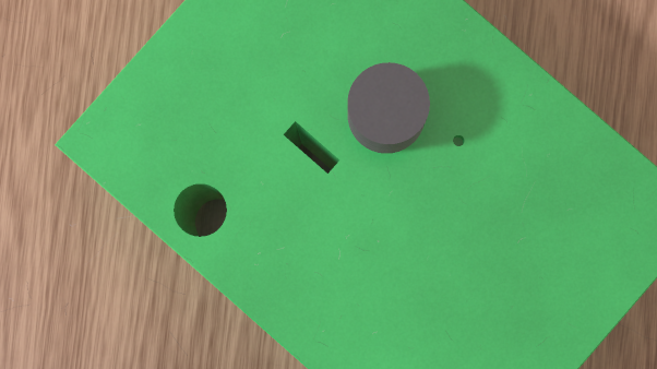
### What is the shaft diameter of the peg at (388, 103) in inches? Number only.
1

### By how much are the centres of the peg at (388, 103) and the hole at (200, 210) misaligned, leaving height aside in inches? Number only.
3

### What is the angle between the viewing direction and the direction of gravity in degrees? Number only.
8

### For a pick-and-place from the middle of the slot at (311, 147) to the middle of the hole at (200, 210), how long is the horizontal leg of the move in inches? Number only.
2

